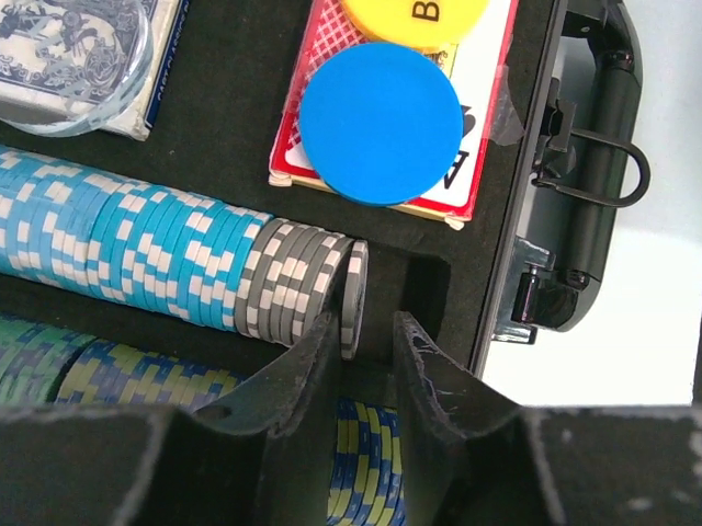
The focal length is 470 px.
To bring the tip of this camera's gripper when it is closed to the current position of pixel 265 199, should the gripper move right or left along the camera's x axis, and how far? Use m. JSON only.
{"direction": "left", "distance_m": 0.032}

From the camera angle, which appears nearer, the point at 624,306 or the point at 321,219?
the point at 321,219

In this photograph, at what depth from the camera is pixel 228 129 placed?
0.510 feet

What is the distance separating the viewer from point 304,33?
0.16 m

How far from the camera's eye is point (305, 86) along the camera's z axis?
5.84 inches

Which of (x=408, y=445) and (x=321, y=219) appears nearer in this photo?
(x=408, y=445)

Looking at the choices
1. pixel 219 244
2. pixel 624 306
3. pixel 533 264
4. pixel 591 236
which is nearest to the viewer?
pixel 219 244

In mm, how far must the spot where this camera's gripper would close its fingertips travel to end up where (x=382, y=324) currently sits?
15

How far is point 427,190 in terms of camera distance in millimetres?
143

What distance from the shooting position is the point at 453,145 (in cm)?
14.4

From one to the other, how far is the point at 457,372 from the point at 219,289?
0.07 meters

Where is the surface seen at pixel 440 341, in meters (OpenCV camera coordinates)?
(0.030, 0.026, 0.154)

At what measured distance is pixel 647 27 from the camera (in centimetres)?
22.0

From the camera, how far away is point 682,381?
210mm

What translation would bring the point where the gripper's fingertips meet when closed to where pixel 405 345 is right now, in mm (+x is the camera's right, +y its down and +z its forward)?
(9, 2, -33)

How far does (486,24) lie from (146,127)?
114mm

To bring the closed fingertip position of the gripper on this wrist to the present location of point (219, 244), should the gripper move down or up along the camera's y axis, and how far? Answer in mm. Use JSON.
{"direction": "up", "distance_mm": 24}

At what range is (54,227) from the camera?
0.445 feet

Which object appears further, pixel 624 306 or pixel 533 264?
pixel 624 306

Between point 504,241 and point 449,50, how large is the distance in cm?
6.4

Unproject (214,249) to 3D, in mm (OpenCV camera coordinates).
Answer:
(-39, -4, 137)

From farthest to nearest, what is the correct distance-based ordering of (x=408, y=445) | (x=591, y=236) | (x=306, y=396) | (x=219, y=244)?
(x=591, y=236)
(x=219, y=244)
(x=408, y=445)
(x=306, y=396)

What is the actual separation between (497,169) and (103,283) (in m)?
0.13

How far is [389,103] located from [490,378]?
12.9 centimetres

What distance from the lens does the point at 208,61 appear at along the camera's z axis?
157mm

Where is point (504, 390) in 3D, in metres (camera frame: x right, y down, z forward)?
(0.068, 0.057, 0.206)

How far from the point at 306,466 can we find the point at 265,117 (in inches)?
4.31
